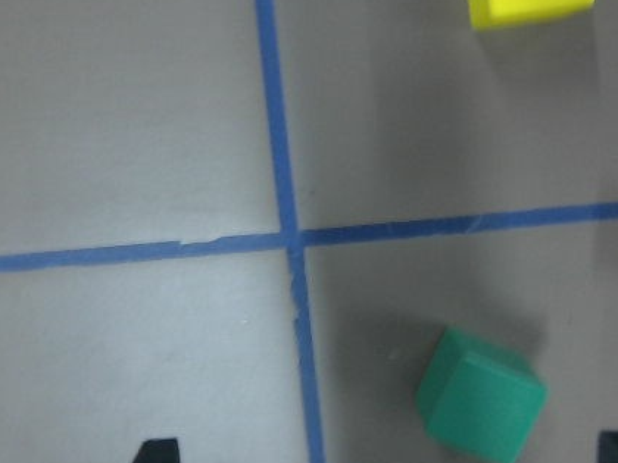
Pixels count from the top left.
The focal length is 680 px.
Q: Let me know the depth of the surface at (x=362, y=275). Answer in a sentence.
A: The depth is 39.0 cm.
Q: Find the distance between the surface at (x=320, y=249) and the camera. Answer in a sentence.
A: It's about 38.8 cm away.
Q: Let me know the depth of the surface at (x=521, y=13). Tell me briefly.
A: 32.0 cm, roughly.
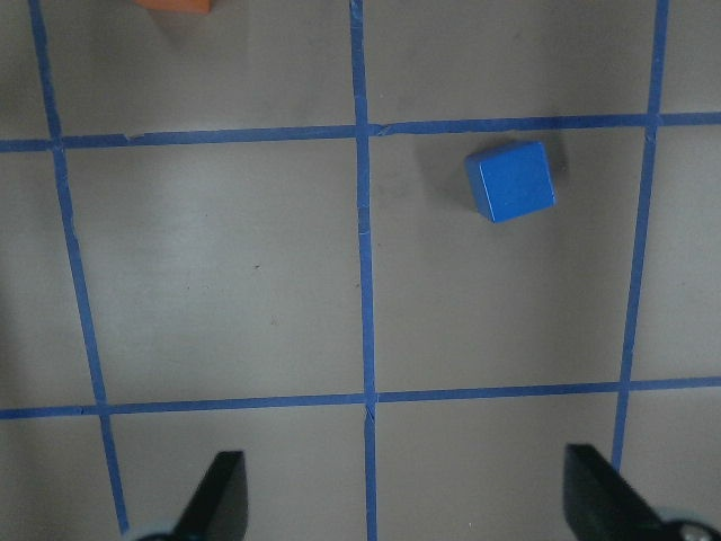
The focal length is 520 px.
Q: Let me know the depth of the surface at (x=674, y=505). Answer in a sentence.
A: The depth is 52.7 cm.
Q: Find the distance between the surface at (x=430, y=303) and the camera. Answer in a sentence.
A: It's about 46.4 cm away.
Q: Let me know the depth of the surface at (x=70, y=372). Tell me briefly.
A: 47.0 cm, roughly.
